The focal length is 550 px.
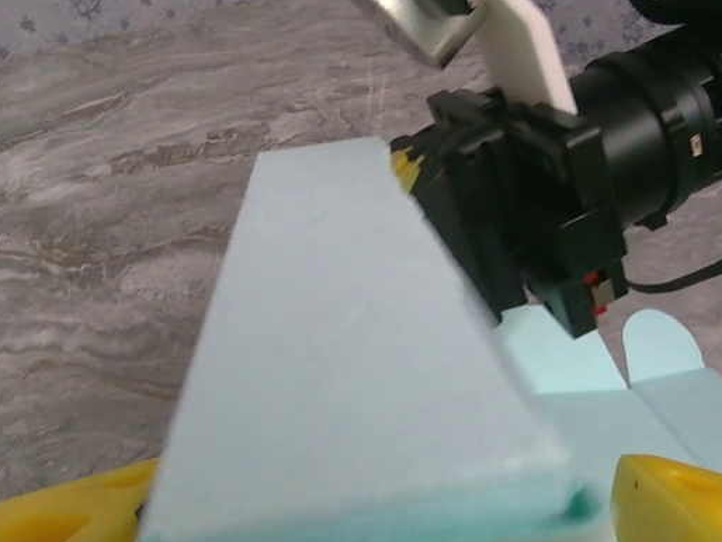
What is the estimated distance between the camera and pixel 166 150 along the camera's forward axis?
417 mm

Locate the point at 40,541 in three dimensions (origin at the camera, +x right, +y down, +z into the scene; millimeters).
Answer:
(-42, 35, 74)

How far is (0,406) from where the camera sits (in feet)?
0.86

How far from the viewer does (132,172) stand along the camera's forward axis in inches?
15.56

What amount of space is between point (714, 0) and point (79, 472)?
29.3 cm

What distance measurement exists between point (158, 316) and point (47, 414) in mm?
70

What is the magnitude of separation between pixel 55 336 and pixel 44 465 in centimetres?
7.2

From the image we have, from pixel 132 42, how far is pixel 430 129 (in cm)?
44.4

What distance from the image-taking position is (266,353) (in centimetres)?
7.6

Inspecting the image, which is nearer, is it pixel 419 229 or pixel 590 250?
pixel 419 229

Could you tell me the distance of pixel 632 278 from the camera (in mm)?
353

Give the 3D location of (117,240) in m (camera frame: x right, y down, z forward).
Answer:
(-0.147, -0.018, 0.345)

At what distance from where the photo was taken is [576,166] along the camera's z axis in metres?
0.14

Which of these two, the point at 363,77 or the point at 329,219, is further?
the point at 363,77

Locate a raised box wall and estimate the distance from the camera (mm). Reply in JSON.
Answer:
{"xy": [356, 406], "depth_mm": 65}

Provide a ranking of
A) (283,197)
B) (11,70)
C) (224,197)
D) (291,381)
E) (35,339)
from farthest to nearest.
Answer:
(11,70)
(224,197)
(35,339)
(283,197)
(291,381)

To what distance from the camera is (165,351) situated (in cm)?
28.9

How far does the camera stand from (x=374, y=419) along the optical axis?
0.205 feet
